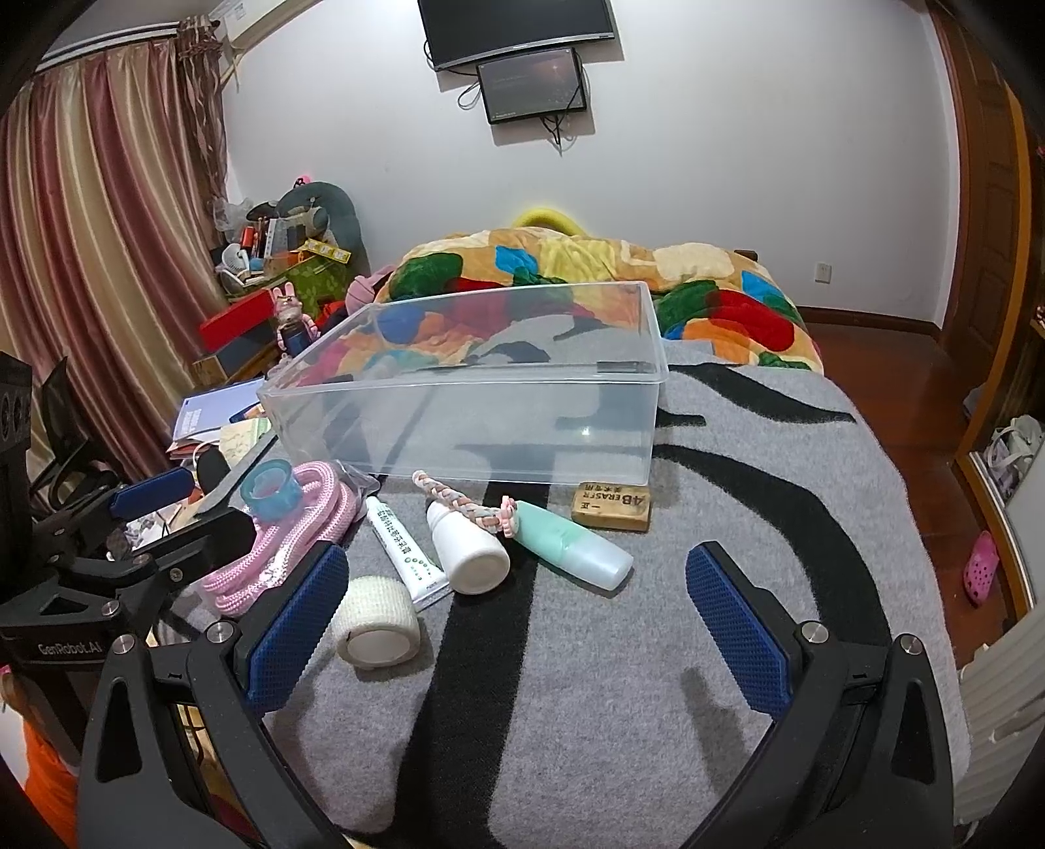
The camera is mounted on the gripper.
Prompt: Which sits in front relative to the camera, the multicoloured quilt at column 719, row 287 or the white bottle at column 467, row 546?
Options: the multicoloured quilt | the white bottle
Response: the white bottle

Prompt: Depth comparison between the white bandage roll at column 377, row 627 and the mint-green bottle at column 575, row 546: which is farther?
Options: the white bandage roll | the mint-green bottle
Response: the mint-green bottle

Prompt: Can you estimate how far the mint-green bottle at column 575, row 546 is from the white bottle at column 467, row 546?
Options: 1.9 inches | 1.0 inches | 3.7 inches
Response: 1.9 inches

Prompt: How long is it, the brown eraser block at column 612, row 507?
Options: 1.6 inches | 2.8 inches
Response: 1.6 inches

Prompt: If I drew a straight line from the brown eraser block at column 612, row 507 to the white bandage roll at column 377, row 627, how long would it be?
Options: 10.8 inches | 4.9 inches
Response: 4.9 inches

